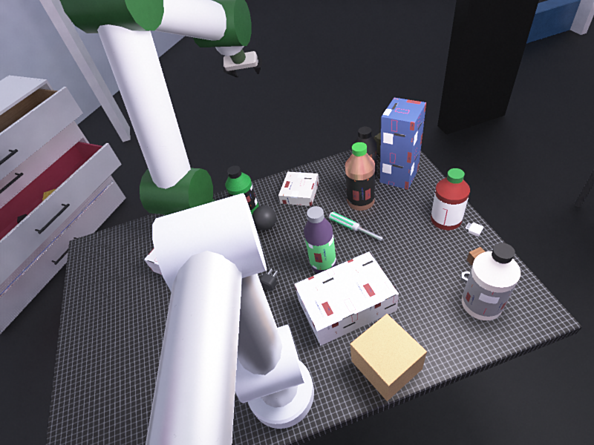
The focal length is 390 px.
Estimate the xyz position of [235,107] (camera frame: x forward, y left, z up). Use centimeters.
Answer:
(268.2, 42.8, 79.1)

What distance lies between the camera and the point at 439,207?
79.6 cm

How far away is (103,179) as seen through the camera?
184.4cm

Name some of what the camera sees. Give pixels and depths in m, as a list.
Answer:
- plug (474, 228): 0.809 m
- bottle (241, 186): 0.877 m

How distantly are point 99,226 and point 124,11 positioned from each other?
67.96 inches

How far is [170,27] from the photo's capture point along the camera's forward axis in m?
0.746

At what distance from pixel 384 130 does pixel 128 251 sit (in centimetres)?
65.0

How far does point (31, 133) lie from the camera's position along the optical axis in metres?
1.539

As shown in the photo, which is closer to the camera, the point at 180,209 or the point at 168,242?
the point at 168,242

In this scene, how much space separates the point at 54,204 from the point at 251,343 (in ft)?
5.067

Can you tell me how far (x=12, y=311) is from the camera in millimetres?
1735

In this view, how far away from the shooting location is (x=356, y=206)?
896 mm

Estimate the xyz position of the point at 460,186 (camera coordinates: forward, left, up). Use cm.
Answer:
(75.5, -31.8, 7.0)

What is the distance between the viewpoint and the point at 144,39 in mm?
658

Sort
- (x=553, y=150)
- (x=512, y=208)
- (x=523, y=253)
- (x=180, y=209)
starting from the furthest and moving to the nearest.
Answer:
(x=553, y=150) → (x=512, y=208) → (x=523, y=253) → (x=180, y=209)

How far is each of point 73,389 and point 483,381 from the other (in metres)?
1.221

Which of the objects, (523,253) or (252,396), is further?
(523,253)

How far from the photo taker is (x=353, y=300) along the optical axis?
2.240 feet
